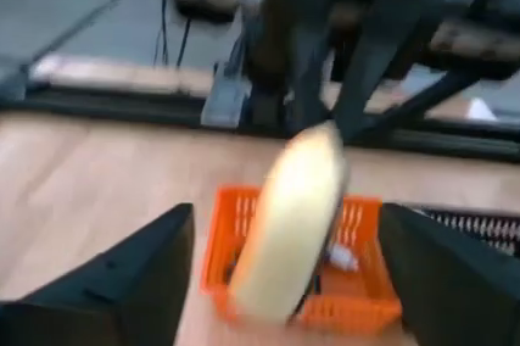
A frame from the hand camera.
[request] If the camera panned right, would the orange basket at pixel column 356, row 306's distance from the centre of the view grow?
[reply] No.
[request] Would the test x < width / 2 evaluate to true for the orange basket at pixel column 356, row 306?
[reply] No.
